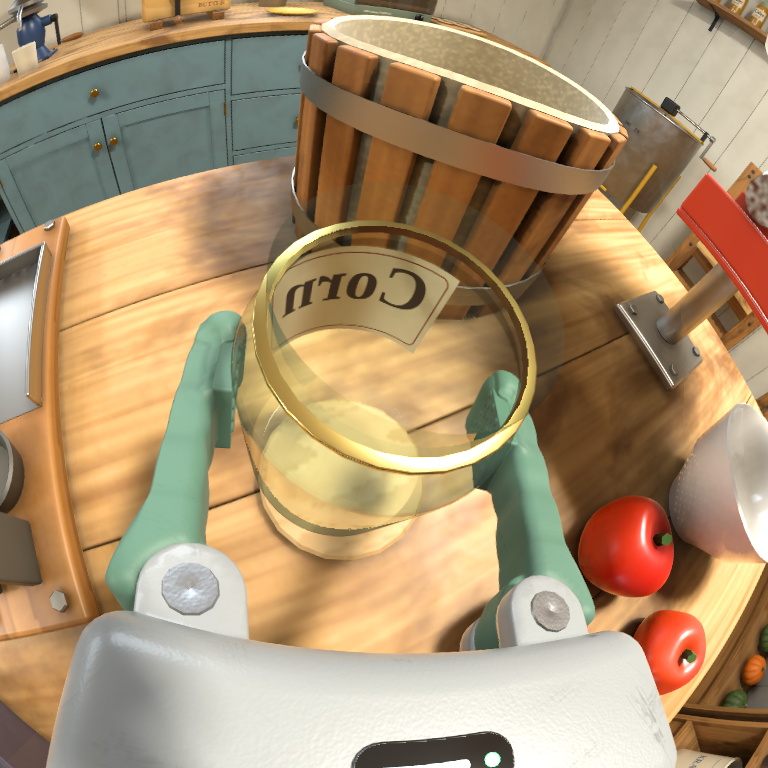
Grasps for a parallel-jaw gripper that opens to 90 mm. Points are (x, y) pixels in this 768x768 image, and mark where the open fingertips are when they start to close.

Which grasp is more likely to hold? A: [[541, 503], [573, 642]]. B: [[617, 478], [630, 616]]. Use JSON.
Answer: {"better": "B", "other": "misses"}

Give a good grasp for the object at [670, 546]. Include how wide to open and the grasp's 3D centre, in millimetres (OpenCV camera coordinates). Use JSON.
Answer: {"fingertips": [[614, 481], [627, 614]], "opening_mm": 86, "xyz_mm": [145, 99, 185]}

